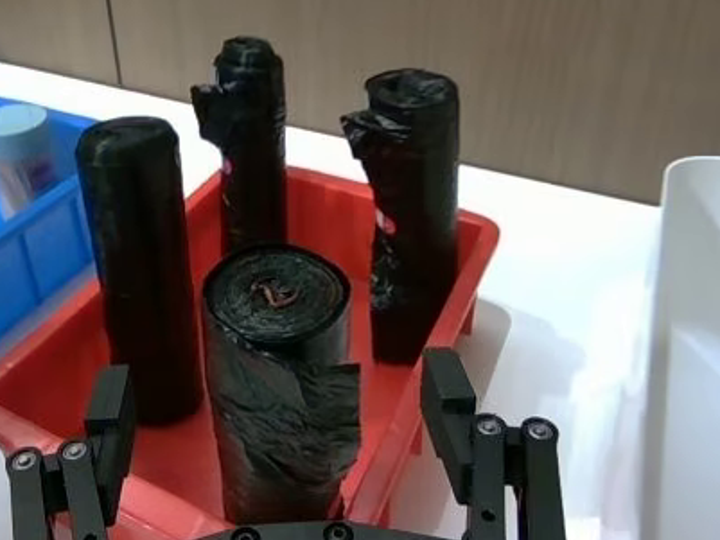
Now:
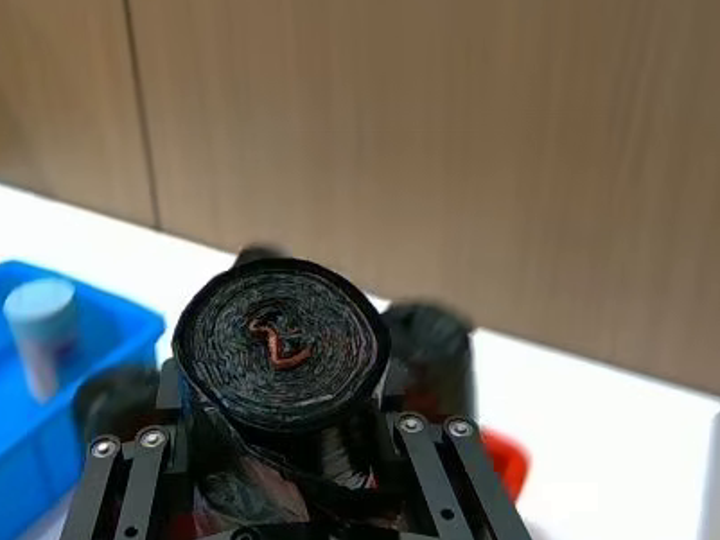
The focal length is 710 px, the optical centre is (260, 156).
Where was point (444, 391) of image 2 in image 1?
[430, 140]
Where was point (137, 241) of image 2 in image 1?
[98, 96]
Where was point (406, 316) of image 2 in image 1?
[392, 80]
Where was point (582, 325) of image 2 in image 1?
[536, 146]
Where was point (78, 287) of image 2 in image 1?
[49, 112]
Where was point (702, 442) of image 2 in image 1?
[642, 236]
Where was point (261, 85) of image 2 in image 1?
out of view
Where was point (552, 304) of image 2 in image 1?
[508, 127]
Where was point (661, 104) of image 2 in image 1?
out of view
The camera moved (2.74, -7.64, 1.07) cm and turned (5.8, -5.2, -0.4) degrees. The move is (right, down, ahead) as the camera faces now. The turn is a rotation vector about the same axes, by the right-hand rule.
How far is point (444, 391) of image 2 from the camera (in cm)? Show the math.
Same point in image 1: (430, 140)
Lens distortion: small
With the camera's turn undone = (430, 140) rotated by (-5.8, 5.2, 0.4) degrees = (500, 214)
Disparity in y = 214 − 391 = -177 px
Pixels from centre = 214 − 156 = 58 px
Depth = (focal length × move down − pixels from centre × move ahead) / disparity = (710 × (-7.64) − 58 × 1.07) / (-177) = (-5424.4 − 62.06) / (-177) = -5486.46 / (-177) = 31.0 cm
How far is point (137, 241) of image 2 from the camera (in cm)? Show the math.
Same point in image 1: (98, 96)
Lens distortion: small
With the camera's turn undone = (98, 96) rotated by (-5.8, 5.2, 0.4) degrees = (165, 168)
Disparity in y = 168 − 241 = -73 px
Pixels from centre = 168 − 156 = 12 px
Depth = (focal length × move down − pixels from centre × move ahead) / disparity = (710 × (-7.64) − 12 × 1.07) / (-73) = (-5424.4 − 12.84) / (-73) = -5437.24 / (-73) = 74.5 cm
